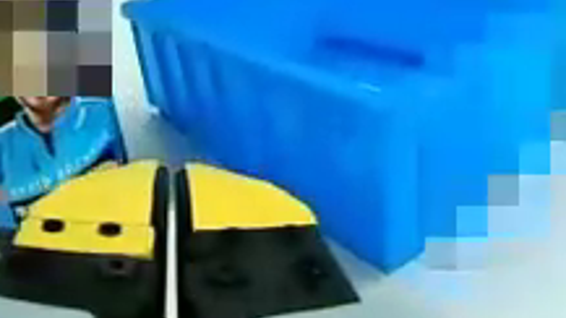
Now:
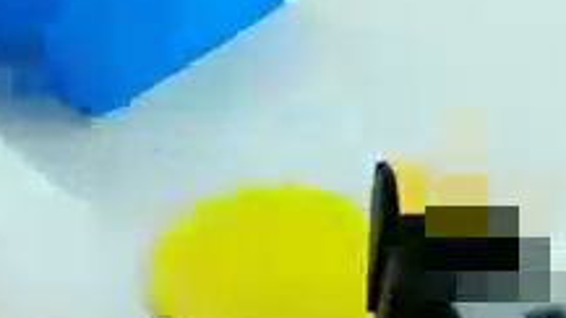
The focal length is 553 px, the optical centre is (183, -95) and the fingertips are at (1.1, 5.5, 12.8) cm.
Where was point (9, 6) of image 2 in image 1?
[286, 137]
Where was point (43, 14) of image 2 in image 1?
[330, 150]
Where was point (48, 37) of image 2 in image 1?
[335, 181]
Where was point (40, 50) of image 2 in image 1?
[323, 192]
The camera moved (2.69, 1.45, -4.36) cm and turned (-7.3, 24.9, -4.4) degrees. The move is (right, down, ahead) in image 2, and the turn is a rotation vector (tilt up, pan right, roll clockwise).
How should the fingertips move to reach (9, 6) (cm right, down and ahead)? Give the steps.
Same point in image 1: (286, 137)
Lens distortion: too large to triangulate
Depth ≈ 24.3 cm
Right of the camera ≈ -8.0 cm
Down from the camera ≈ 4.7 cm
From the fingertips = (right, down, depth) - fingertips = (-8.0, 4.7, 24.3) - (1.1, 5.5, 12.8) = (-9.1, -0.8, 11.5) cm
Between the fingers? no
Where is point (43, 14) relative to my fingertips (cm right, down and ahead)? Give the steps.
Same point in image 1: (330, 150)
Lens distortion: too large to triangulate
Depth ≈ 22.3 cm
Right of the camera ≈ -5.9 cm
Down from the camera ≈ 4.6 cm
From the fingertips = (right, down, depth) - fingertips = (-5.9, 4.6, 22.3) - (1.1, 5.5, 12.8) = (-7.0, -0.9, 9.5) cm
Between the fingers? no
